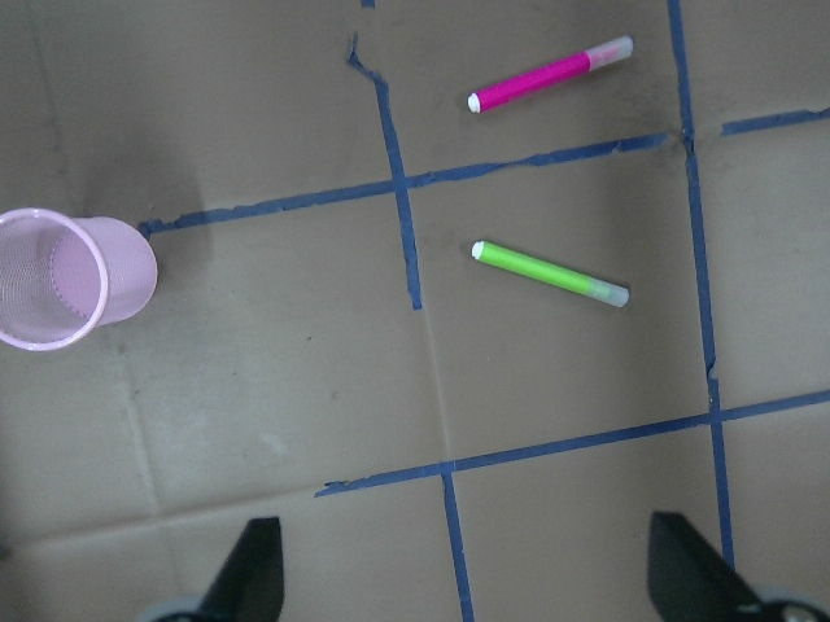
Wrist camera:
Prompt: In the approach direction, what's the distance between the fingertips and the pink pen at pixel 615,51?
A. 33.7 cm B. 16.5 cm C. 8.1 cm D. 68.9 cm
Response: A

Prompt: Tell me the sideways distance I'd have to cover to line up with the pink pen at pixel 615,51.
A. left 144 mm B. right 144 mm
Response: B

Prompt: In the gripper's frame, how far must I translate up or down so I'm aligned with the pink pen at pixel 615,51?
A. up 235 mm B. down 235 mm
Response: A

